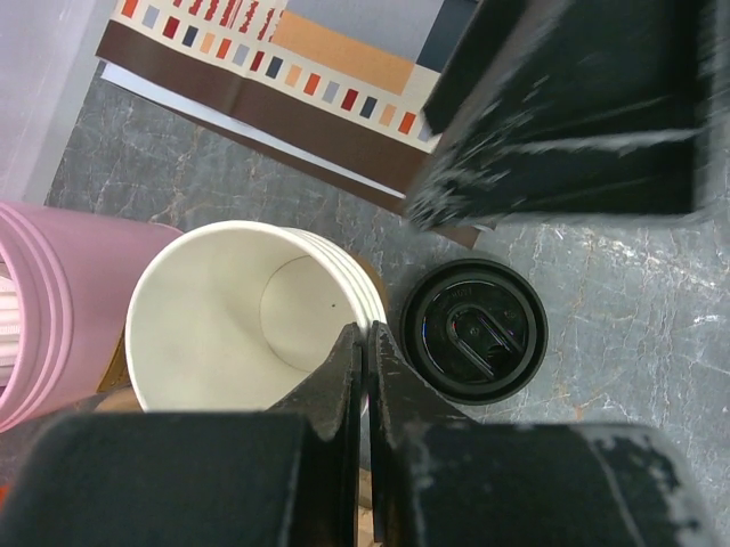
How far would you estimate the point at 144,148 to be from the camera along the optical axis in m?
0.320

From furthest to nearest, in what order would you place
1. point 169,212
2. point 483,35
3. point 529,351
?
point 169,212, point 529,351, point 483,35

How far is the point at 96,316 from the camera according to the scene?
19.6 cm

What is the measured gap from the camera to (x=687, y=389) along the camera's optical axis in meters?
0.277

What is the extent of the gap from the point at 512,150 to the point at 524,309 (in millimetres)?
165

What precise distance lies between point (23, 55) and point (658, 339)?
469 mm

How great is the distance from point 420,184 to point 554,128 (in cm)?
3.9

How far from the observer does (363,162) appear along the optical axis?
11.79 inches

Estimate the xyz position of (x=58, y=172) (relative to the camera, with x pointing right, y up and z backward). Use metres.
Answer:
(-0.233, 0.076, -0.330)

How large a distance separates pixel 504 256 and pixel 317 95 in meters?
0.165

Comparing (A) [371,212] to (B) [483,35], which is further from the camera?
(A) [371,212]

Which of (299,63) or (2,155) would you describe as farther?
(2,155)

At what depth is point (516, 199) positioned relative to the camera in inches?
5.01

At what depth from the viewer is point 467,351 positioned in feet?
0.875

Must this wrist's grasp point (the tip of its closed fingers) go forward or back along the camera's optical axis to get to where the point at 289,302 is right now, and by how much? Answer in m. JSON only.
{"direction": "forward", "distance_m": 0.046}

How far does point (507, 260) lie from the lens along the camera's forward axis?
290 millimetres

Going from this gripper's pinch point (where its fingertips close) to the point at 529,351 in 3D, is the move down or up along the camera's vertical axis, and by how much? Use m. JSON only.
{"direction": "down", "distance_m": 0.026}

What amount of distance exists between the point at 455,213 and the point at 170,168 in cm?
25.5

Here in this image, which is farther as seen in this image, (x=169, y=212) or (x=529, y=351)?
(x=169, y=212)

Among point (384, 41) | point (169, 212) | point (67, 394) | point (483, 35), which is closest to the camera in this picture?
point (483, 35)

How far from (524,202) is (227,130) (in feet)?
0.812

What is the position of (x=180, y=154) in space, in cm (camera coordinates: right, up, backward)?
(-13.6, 8.6, -31.7)

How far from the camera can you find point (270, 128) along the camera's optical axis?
12.05 inches

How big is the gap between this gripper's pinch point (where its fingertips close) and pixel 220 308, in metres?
0.070

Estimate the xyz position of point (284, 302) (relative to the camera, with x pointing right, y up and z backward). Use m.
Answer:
(-0.038, -0.012, -0.196)

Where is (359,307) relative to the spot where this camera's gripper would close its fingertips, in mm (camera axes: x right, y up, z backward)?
(-2, 9, 9)

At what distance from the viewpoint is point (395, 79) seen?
29.6 centimetres
